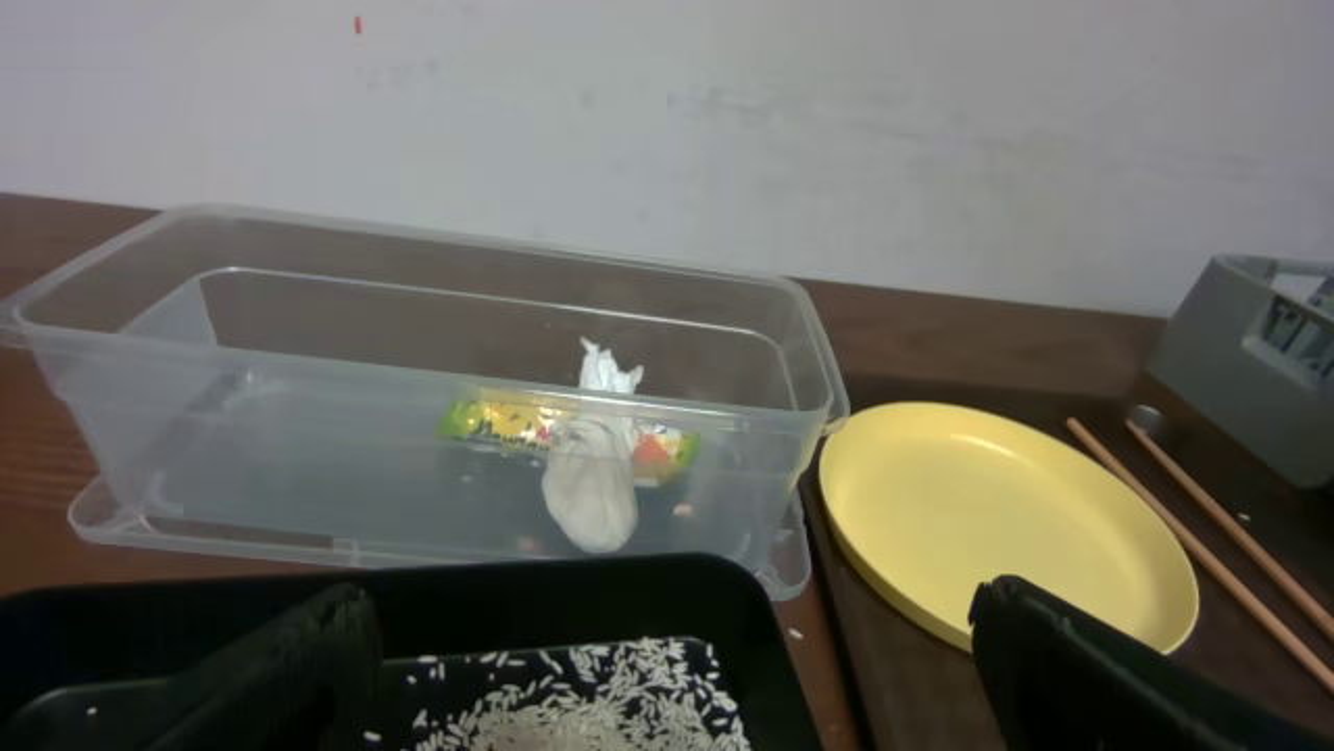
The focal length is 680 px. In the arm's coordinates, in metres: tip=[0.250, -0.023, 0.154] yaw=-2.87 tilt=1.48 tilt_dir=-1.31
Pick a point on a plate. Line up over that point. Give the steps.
Plate: at (970, 501)
Where the gripper would land: below the image
Gap right in the image ≈ 0.192 m
Gap up in the image ≈ 0.221 m
Image right, in the arm's axes = (cos(yaw), sin(yaw)) = (cos(-2.87), sin(-2.87)) = (-0.963, -0.268)
Image up, in the arm's axes = (-sin(yaw), cos(yaw)) = (0.268, -0.963)
Move = gap right * image right + gap up * image up = 0.192 * (-0.963, -0.268) + 0.221 * (0.268, -0.963) = (-0.126, -0.264) m
Target = tip + move = (0.250, -0.023) + (-0.126, -0.264) = (0.124, -0.287) m
Distance to move = sqrt((-0.126)^2 + (-0.264)^2) = 0.293 m
Lined up before moving (within 0.02 m)? 0.293 >= 0.02, so no
